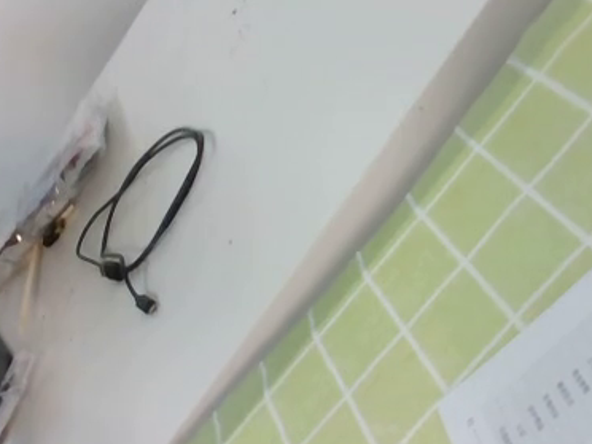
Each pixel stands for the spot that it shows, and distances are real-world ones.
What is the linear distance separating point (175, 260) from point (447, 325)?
12.23 inches

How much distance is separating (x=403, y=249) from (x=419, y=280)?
0.028 meters

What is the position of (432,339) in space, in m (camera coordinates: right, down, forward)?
(0.060, 0.052, 0.421)

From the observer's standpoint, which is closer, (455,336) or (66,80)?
(455,336)

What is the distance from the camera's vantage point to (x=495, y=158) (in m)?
0.455

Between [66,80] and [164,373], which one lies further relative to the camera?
[66,80]

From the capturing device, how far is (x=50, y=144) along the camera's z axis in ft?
4.160

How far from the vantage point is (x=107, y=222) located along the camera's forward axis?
83.7 cm

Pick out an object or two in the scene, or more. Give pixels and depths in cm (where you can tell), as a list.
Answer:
- coiled black cord (137, 223)
- green checked cloth (412, 358): 42.4 cm

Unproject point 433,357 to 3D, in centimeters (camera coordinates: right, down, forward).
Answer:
(5.9, 5.8, 41.3)

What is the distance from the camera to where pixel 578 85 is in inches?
17.19

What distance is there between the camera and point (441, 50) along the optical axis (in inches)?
21.77

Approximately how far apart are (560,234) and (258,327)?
0.214 meters

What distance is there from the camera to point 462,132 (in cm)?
48.9

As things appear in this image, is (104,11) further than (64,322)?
Yes

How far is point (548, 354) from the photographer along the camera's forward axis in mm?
364

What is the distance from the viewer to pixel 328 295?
510 millimetres

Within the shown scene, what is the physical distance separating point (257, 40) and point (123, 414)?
32.7 centimetres
